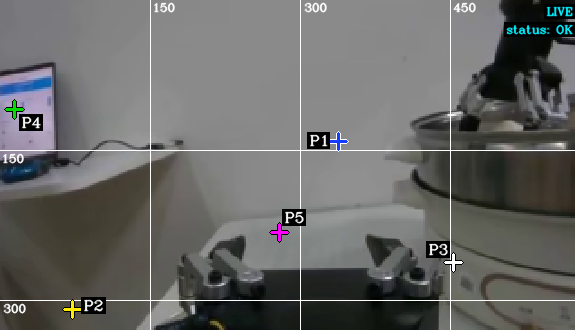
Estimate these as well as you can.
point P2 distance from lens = 933 millimeters
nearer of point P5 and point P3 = Point P3
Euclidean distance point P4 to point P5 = 710 millimeters
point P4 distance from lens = 745 millimeters
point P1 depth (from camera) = 712 millimeters
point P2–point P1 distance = 954 millimeters
